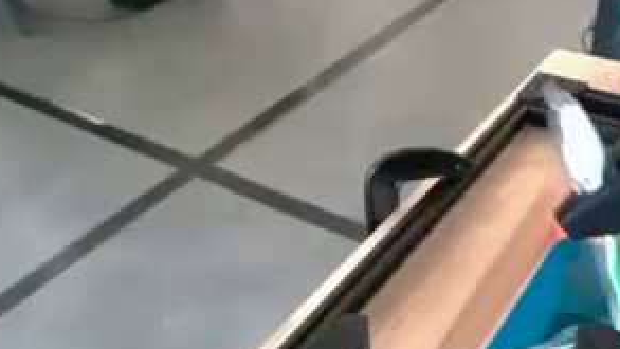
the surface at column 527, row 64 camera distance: 267.3 cm
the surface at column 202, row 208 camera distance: 212.9 cm
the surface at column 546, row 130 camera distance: 70.5 cm
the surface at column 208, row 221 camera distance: 207.3 cm
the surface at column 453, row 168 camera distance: 61.9 cm
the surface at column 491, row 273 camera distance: 54.1 cm
